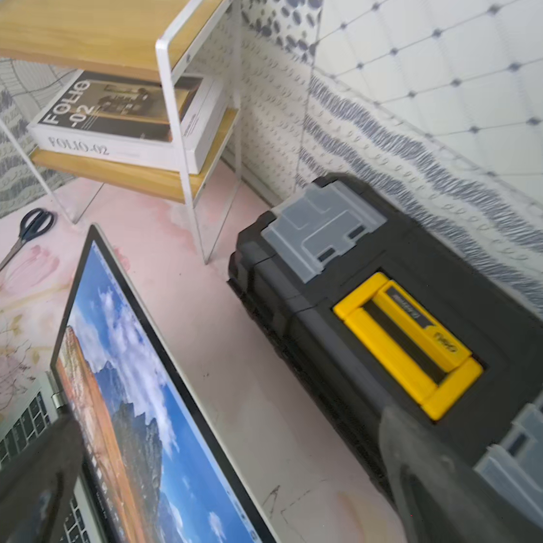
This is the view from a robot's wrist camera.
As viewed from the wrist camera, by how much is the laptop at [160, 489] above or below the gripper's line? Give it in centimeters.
15.8 centimetres down
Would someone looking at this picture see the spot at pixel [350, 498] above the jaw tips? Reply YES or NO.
NO
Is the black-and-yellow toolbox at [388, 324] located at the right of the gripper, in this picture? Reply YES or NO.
YES
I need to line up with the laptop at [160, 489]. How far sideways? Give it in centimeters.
4.9 centimetres left
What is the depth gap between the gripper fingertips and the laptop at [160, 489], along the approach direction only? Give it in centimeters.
7.1 centimetres
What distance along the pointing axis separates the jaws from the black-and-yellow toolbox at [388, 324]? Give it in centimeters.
19.3 centimetres
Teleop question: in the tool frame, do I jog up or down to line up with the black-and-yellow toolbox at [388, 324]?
down
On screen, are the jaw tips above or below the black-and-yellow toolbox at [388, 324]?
below
